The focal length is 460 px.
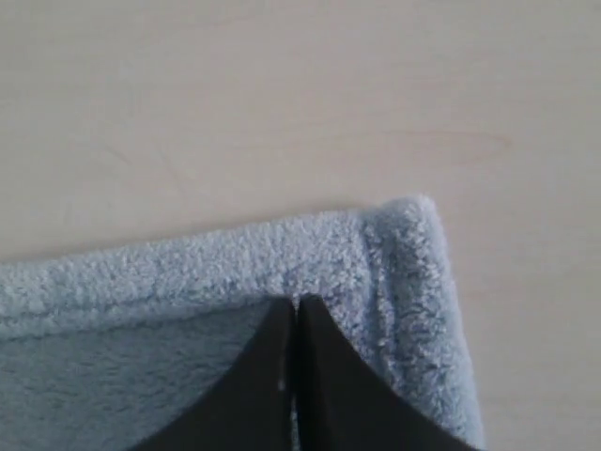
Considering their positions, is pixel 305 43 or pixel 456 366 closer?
pixel 456 366

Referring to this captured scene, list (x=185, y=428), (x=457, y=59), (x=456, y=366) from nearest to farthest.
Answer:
(x=185, y=428)
(x=456, y=366)
(x=457, y=59)

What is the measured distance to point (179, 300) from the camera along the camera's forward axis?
0.462 ft

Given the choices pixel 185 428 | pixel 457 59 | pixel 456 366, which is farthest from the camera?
pixel 457 59

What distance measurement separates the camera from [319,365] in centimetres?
8.2

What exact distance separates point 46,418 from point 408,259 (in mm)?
116

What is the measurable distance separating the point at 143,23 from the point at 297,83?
74mm

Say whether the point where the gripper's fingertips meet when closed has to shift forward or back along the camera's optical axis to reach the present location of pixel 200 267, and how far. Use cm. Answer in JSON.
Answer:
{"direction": "forward", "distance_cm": 2.3}

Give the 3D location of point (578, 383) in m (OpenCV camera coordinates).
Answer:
(0.071, 0.046, 0.119)

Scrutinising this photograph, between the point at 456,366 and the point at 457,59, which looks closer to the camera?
the point at 456,366

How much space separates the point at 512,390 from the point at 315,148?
9.0cm

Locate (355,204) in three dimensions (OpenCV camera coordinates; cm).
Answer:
(1.8, 0.0, 14.6)

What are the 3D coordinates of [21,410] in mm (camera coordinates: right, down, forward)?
(-83, 62, 140)

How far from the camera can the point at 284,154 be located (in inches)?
6.19

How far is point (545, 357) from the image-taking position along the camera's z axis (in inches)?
4.80

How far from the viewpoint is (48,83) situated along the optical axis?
0.19 metres

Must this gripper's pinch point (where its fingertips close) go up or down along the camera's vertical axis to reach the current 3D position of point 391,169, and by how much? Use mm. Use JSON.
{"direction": "up", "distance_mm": 43}

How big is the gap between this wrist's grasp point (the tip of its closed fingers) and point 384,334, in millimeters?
26

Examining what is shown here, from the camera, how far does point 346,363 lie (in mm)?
84

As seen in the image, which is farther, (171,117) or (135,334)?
(171,117)

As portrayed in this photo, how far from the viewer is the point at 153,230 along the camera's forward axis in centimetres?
15.6

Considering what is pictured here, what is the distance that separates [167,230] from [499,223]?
104 mm

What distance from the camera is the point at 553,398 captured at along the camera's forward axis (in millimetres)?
118

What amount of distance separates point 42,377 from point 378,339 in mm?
102

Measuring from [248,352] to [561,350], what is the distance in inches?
3.38

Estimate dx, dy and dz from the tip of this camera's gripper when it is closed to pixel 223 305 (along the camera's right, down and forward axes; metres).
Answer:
(-0.022, -0.001, 0.019)

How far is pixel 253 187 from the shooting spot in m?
0.15
